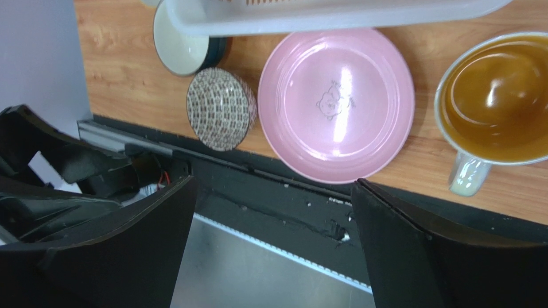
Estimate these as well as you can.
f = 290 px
How long would a straight line from the spot at (489,67) to the pink plate seen at (336,103) be? Give it in centimeters. No need to be exact.
Answer:
Roughly 16 cm
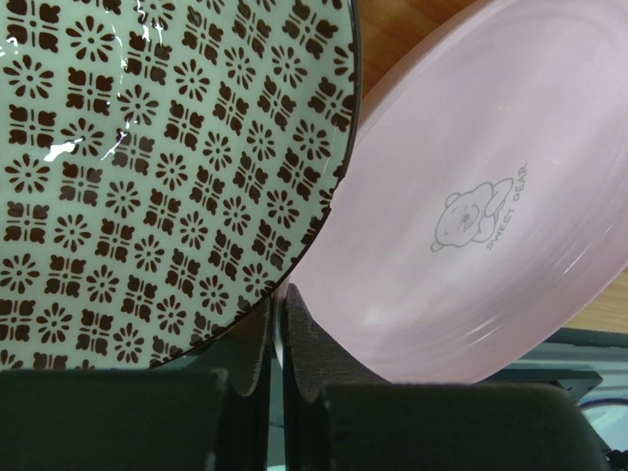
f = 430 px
How long would a straight line from the plate seen at (496,196) to the dark-patterned bowl seen at (73,176) be? Give it in centimeters. No need to be exact.
Answer:
Roughly 17 cm
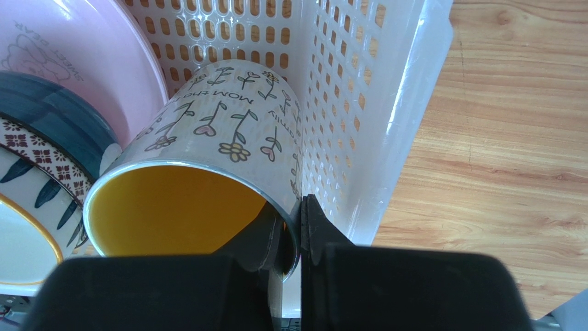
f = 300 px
How long would a straight line from the white mug seen at (228,131) to the dark-patterned bowl seen at (48,131) be? Give it in centimeters. No need to be exact.
Answer:
Roughly 12 cm
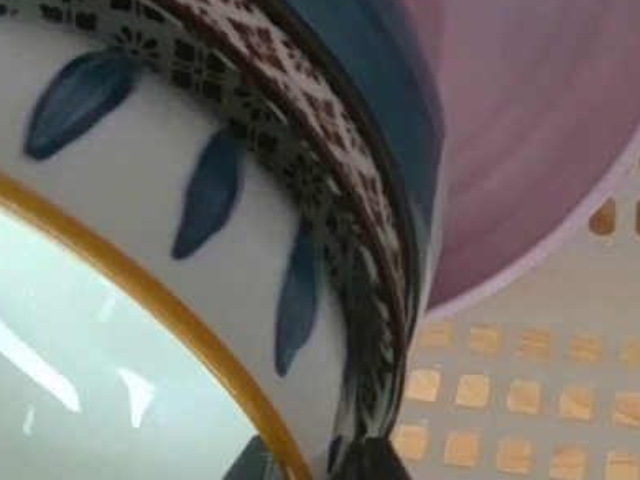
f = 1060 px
How long would a straight line from the dark-patterned bowl seen at (326,15) to the spot at (287,268) be? Give it in centimeters. No need to be exact.
Answer:
Roughly 4 cm
